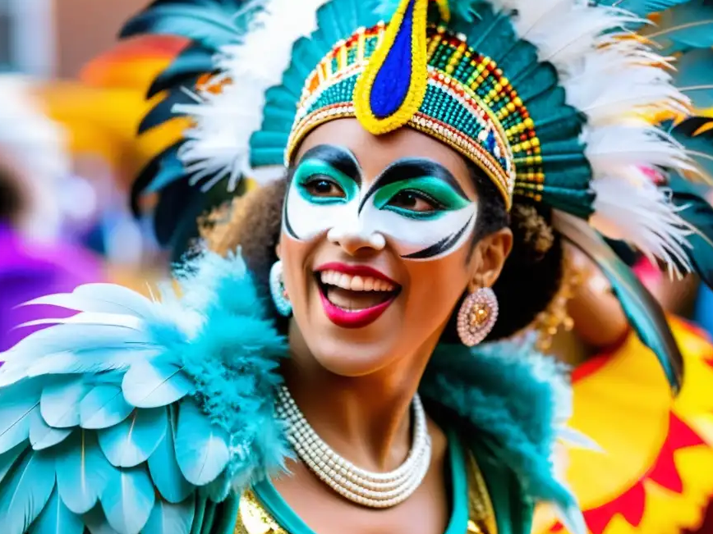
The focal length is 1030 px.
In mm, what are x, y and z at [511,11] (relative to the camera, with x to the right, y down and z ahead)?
(283, -467, 1871)

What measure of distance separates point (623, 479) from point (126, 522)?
6.16 feet

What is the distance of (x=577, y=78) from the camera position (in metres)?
1.94

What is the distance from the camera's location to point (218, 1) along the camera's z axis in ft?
7.51

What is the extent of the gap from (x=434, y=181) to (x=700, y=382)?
6.22ft

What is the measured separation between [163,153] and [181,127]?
0.43 metres

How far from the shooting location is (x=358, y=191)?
1741 mm

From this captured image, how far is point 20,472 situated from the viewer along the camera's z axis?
1521 mm

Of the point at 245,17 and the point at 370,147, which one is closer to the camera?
the point at 370,147

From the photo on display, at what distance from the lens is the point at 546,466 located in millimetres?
2180

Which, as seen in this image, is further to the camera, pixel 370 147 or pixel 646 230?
pixel 646 230

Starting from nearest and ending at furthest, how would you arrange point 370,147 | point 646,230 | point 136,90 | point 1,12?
1. point 370,147
2. point 646,230
3. point 136,90
4. point 1,12

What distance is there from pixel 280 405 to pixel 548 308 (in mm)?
715

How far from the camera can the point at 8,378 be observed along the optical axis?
155 cm

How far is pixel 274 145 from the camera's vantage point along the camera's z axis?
6.84 ft

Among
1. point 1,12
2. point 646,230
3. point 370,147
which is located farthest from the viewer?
point 1,12

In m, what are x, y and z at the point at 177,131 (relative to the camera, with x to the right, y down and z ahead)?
(-0.49, -0.37, 2.80)

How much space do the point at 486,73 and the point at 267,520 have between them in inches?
34.3

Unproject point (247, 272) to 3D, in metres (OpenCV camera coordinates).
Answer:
(-0.20, 0.01, 1.93)

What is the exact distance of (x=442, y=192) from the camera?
69.3 inches

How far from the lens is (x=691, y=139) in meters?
2.08

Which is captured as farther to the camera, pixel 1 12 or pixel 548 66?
pixel 1 12

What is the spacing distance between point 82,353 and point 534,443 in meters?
1.03
